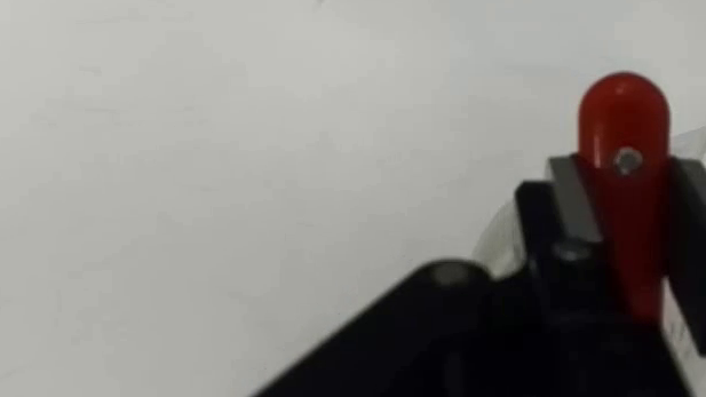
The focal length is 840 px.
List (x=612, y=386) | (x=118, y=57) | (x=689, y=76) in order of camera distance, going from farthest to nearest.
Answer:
(x=118, y=57)
(x=689, y=76)
(x=612, y=386)

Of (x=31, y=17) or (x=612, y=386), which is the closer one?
(x=612, y=386)

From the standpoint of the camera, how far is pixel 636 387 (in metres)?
0.091

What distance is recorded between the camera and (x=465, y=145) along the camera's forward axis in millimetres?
373

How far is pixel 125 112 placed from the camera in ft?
1.286

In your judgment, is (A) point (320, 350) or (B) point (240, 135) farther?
(B) point (240, 135)

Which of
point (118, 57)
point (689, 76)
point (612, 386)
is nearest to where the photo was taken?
point (612, 386)

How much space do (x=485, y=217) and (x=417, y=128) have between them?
5.1 cm

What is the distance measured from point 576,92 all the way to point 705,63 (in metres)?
0.062

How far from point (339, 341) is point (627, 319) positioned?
3.7 cm

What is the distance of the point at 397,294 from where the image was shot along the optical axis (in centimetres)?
12.1

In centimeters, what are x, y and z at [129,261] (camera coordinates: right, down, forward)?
(-9.4, 2.6, 37.9)

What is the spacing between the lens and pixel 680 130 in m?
0.361

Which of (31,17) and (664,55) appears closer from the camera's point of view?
(664,55)

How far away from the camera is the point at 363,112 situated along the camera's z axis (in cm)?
38.2

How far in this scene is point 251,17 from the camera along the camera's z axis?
1.295ft

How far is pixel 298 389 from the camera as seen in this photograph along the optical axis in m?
0.103

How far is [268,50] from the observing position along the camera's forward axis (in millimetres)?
391

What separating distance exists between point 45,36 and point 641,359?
364 mm

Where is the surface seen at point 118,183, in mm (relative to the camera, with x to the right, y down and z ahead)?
(-101, -7, 386)

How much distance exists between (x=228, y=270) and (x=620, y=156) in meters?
0.246

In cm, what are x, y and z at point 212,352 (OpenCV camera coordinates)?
(-5.7, 6.4, 36.9)
